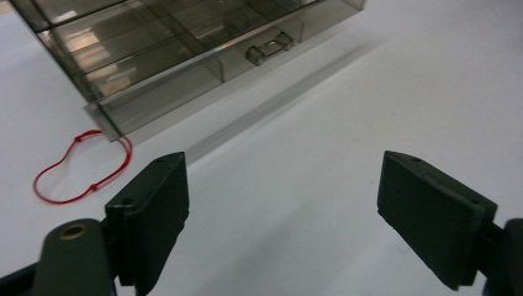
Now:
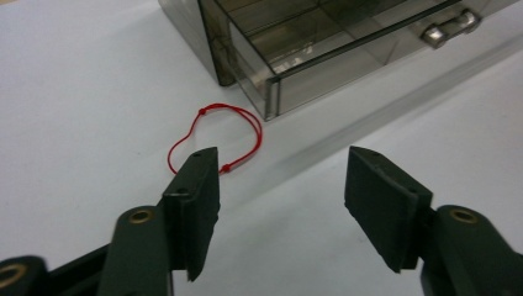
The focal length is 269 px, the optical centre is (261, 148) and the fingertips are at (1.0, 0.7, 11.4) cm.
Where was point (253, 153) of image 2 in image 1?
[121, 171]
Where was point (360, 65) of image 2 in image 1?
[196, 85]
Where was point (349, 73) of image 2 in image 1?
[185, 92]
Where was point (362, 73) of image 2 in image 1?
[200, 90]
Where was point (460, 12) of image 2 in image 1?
[277, 35]
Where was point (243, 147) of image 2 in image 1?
[112, 166]
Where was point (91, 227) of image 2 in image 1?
out of view
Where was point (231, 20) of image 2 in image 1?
[71, 59]
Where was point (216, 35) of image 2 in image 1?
[73, 72]
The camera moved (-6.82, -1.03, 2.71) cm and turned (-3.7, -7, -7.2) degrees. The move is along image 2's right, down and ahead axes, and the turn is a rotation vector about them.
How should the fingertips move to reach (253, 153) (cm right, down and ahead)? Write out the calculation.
In image 1: (121, 171)
Lens distortion: small
Without the rotation = (121, 171) rotated by (3.7, 7, 7.2) degrees = (160, 138)
Shift in x = 160 - 253 = -93 px
Pixels from centre = 160 - 261 = -101 px
Depth = (focal length * move right - pixels from centre * move ahead) / shift = (269 * (-6.82) - (-101) * 2.71) / (-93) = (-1834.58 - (-273.71)) / (-93) = -1560.87 / (-93) = 16.8 cm
Right of the camera = (x - centre x) * depth / focal length = (253 - 261) * 16.8 / 269 = -0.5 cm
Down from the camera = (y - centre y) * depth / focal length = (153 - 148) * 16.8 / 269 = 0.3 cm
Offset = (right, down, depth) - fingertips = (-0.5, 0.3, 16.8) - (1.0, 0.7, 11.4) = (-1.5, -0.4, 5.4) cm
Between the fingers? no
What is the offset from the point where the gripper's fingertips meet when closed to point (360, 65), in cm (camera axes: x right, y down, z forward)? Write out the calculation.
In image 1: (196, 85)
Lens distortion: small
Without the rotation = (196, 85) rotated by (3.7, 7, 7.2) degrees = (238, 62)
Shift in x = 238 - 360 = -122 px
Pixels from centre = 238 - 261 = -23 px
Depth = (focal length * move right - pixels from centre * move ahead) / shift = (269 * (-6.82) - (-23) * 2.71) / (-122) = (-1834.58 - (-62.33)) / (-122) = -1772.25 / (-122) = 14.5 cm
Right of the camera = (x - centre x) * depth / focal length = (360 - 261) * 14.5 / 269 = 5.3 cm
Down from the camera = (y - centre y) * depth / focal length = (65 - 148) * 14.5 / 269 = -4.5 cm
Offset = (right, down, depth) - fingertips = (5.3, -4.5, 14.5) - (1.0, 0.7, 11.4) = (4.3, -5.2, 3.1) cm
Between the fingers? no
